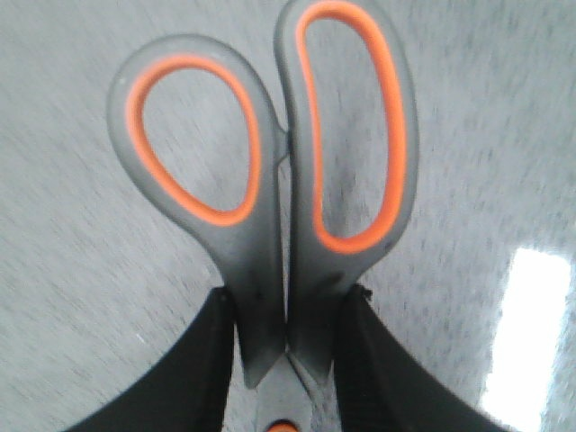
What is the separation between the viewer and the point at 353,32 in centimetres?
27.7

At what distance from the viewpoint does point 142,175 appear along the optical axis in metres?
0.096

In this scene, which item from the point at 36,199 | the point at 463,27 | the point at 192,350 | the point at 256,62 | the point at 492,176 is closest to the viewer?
the point at 192,350

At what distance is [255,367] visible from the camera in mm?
115

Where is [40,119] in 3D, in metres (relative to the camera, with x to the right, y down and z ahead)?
(-0.183, -0.058, 0.330)

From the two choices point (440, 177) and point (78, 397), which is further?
point (78, 397)

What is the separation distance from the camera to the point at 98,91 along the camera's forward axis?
0.321 metres

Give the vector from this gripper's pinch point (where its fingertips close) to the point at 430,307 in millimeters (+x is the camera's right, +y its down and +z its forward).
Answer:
(75, 24, 117)

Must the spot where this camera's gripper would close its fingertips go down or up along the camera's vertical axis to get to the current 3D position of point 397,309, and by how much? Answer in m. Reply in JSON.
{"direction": "down", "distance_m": 0.026}

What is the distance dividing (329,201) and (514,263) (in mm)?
101

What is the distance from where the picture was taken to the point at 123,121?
3.67 inches

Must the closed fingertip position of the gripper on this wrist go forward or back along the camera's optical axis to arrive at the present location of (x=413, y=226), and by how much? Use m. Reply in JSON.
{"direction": "forward", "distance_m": 0.128}

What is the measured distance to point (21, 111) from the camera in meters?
0.336

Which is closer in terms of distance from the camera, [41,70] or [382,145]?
[382,145]

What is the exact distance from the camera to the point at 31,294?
0.301 metres

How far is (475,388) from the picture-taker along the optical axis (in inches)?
8.66

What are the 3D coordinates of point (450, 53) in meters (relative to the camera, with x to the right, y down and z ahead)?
(0.093, -0.083, 0.258)

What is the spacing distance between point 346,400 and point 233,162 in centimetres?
20.2

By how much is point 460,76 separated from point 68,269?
273 mm

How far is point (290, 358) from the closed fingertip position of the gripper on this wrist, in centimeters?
1.1

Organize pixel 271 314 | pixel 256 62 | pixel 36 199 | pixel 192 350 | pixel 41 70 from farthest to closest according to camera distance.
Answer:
pixel 41 70, pixel 36 199, pixel 256 62, pixel 271 314, pixel 192 350

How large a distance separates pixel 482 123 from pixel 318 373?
18.3cm

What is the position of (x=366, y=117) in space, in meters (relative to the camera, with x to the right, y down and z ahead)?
(0.047, -0.048, 0.264)

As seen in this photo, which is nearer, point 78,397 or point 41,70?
point 78,397

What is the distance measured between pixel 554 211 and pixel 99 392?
27.8 cm

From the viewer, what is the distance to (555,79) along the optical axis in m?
0.240

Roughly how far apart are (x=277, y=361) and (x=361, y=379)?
0.133 feet
